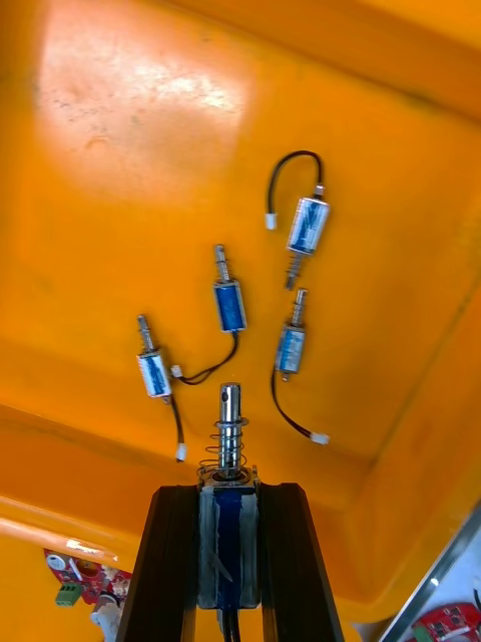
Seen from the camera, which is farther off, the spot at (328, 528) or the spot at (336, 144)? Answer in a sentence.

It would be the spot at (328, 528).

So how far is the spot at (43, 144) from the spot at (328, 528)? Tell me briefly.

Somewhere around 31.0cm.

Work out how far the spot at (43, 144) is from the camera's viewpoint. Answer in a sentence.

I'd say 22.1cm.

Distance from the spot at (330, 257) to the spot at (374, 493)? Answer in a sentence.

I get 16.5cm.

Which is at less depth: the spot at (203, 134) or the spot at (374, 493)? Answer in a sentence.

It looks like the spot at (203, 134) is nearer.

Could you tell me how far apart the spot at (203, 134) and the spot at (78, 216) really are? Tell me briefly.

Approximately 8.8cm.

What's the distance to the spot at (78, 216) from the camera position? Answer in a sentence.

The spot at (78, 216) sits about 23.3cm away.

